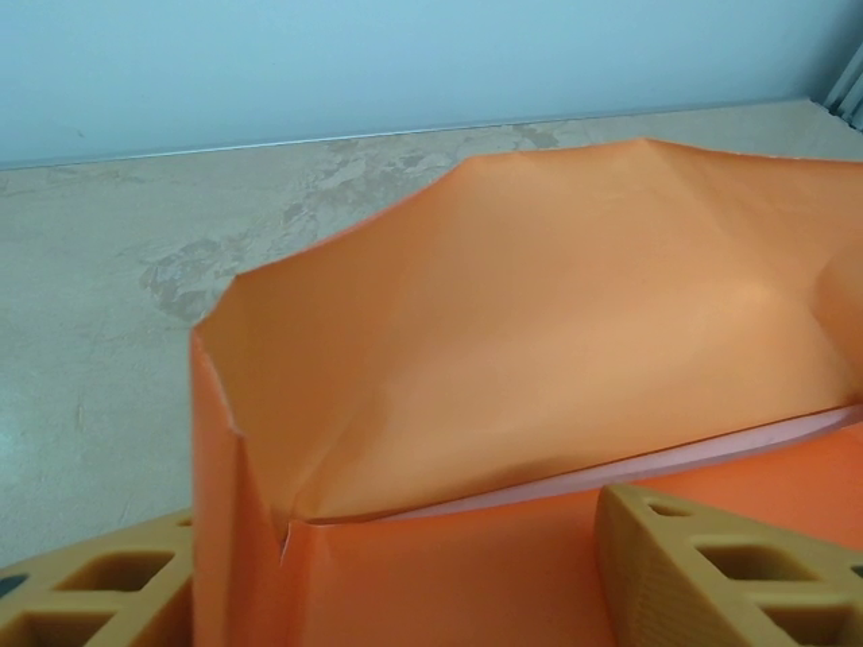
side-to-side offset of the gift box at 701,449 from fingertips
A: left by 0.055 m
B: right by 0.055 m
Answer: B
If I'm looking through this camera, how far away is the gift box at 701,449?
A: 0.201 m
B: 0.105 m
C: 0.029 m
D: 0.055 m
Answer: B
